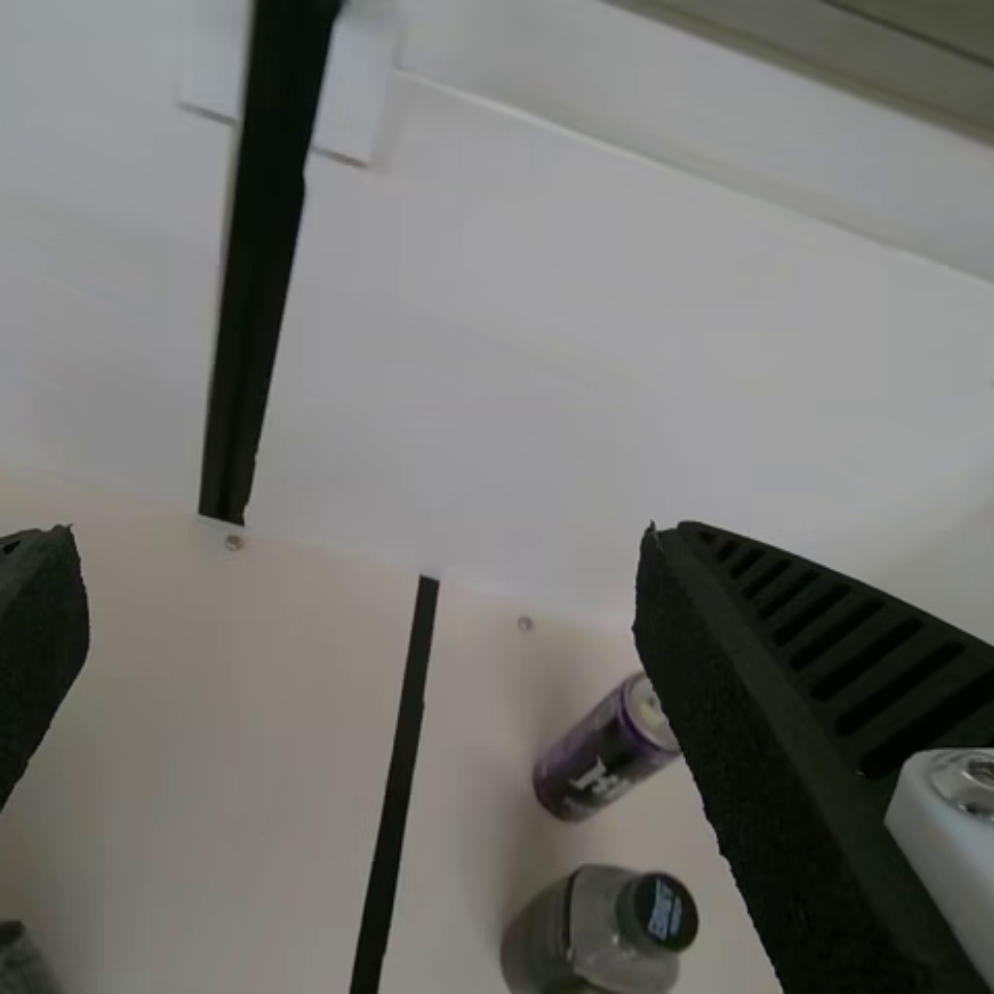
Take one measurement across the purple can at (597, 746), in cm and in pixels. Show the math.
Physical size: about 5.3 cm
Edge pixels: (580, 720), (626, 789)
Size in the image = sqrt((626 - 580)^2 + (789 - 720)^2) = 83 px
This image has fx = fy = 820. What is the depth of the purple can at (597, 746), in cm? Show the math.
Distance from the camera = focal length * physical size / size in the image = 820 * 5.3 / 83 = 52.4 cm
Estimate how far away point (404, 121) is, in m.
0.41
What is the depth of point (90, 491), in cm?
66.7
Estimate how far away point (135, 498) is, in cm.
67.5
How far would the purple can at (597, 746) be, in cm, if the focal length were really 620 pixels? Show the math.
Distance from the camera = focal length * physical size / size in the image = 620 * 5.3 / 83 = 39.6 cm
